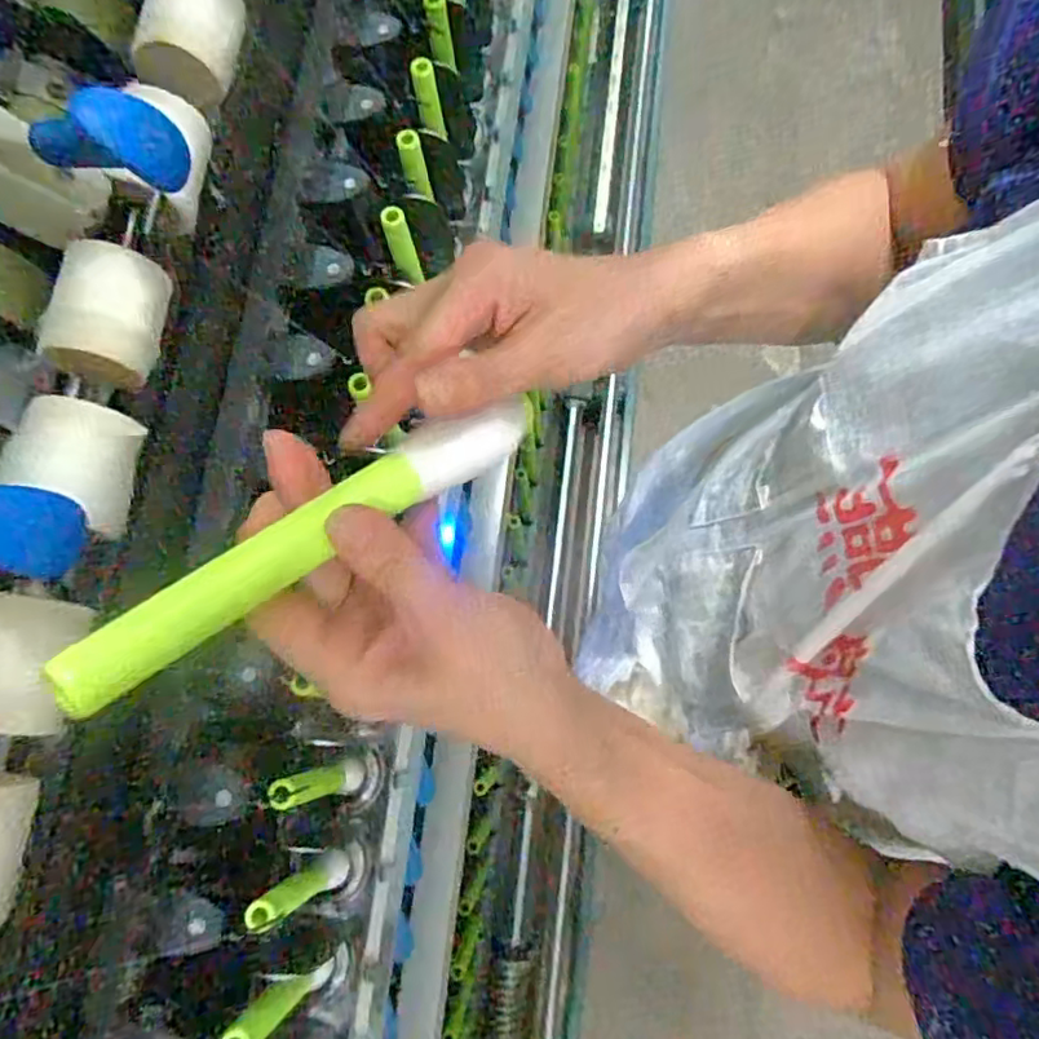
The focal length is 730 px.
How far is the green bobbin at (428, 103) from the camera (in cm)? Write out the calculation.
Endpoints: (420, 57), (435, 135)
Real span ≈ 6.7 cm
Span in pixels = √((435 - 420)² + (135 - 57)²) = 79 px
Depth = focal length · real span / span in pixels = 730 · 6.7 / 79 = 61.9 cm
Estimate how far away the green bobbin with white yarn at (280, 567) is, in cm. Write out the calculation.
Endpoints: (55, 697), (529, 401)
Real span ≈ 19.2 cm
Span in pixels = √((529 - 55)² + (697 - 401)²) = 559 px
Depth = focal length · real span / span in pixels = 730 · 19.2 / 559 = 25.1 cm
